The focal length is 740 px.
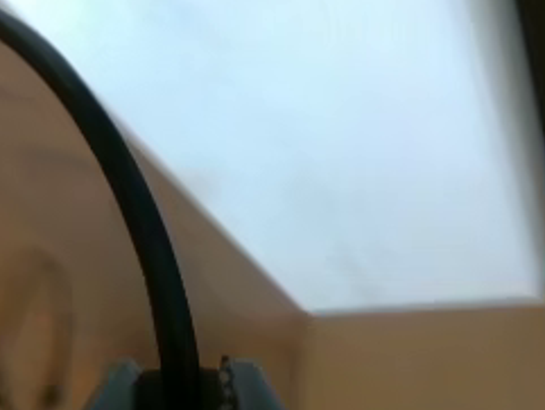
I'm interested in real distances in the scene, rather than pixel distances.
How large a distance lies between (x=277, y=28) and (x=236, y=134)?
0.558 ft

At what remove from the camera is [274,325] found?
108.7 centimetres

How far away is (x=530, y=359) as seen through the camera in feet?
3.504

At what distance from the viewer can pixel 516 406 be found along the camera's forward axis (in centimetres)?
104.8

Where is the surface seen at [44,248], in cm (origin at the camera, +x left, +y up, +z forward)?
(19.4, -3.6, 61.0)

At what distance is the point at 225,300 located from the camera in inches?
36.90

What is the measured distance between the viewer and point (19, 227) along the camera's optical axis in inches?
22.97

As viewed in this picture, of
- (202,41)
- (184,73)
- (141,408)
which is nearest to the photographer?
(141,408)

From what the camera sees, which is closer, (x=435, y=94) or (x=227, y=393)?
(x=227, y=393)

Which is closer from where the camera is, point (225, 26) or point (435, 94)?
point (225, 26)

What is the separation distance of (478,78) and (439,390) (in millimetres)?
573

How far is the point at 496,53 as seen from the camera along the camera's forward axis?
0.639m

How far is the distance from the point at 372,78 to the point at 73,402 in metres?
0.385

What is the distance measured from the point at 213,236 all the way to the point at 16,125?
1.240ft

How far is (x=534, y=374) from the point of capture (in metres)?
1.056

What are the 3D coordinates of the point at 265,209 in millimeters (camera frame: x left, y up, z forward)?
(11, -4, 898)

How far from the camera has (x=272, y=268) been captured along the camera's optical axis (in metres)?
1.062

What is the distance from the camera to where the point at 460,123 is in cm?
72.2

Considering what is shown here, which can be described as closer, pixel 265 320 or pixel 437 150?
pixel 437 150

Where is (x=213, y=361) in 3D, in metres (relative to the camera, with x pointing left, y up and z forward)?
(0.073, -0.185, 0.893)

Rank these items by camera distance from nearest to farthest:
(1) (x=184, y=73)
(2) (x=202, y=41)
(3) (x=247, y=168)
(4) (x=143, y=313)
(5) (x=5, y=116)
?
(5) (x=5, y=116) → (2) (x=202, y=41) → (1) (x=184, y=73) → (4) (x=143, y=313) → (3) (x=247, y=168)

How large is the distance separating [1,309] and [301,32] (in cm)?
32.9

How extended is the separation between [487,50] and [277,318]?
578 mm
